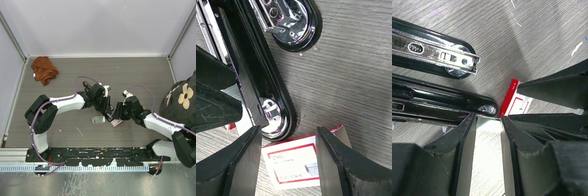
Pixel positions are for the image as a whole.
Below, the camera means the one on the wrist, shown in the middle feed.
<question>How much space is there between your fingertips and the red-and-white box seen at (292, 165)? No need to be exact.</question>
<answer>4cm</answer>
